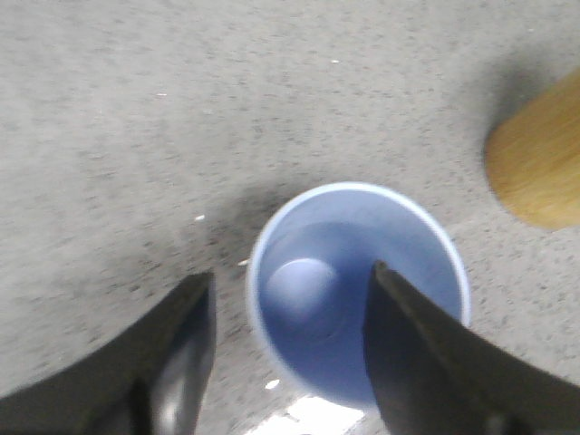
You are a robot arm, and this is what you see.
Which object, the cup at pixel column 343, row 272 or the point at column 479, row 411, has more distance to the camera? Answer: cup at pixel column 343, row 272
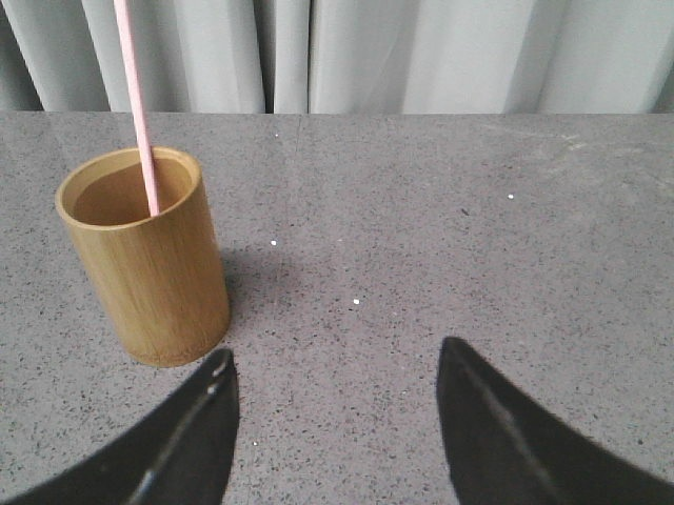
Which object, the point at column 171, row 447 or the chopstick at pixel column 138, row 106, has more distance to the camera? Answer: chopstick at pixel column 138, row 106
